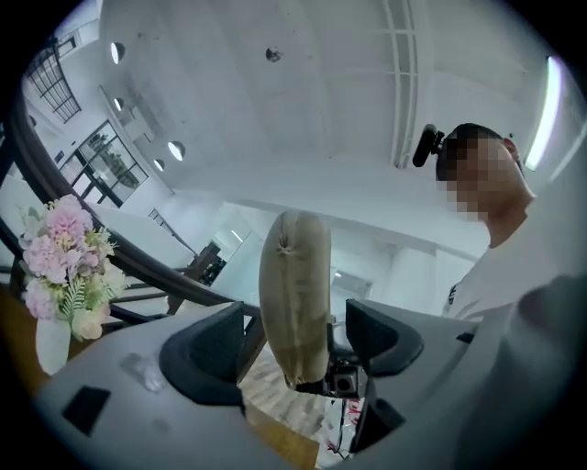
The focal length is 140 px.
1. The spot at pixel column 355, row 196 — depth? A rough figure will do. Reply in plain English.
Looking through the camera, the spot at pixel column 355, row 196 is about 62 in away.
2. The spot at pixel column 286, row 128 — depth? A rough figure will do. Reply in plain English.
Looking through the camera, the spot at pixel column 286, row 128 is about 89 in away.
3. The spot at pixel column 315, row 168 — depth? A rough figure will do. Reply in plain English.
Looking through the camera, the spot at pixel column 315, row 168 is about 85 in away.
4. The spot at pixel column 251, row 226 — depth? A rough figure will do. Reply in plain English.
Looking through the camera, the spot at pixel column 251, row 226 is about 151 in away.
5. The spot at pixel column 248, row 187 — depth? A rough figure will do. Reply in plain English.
Looking through the camera, the spot at pixel column 248, row 187 is about 94 in away.
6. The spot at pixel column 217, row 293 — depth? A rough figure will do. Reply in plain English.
Looking through the camera, the spot at pixel column 217, row 293 is about 22 in away.
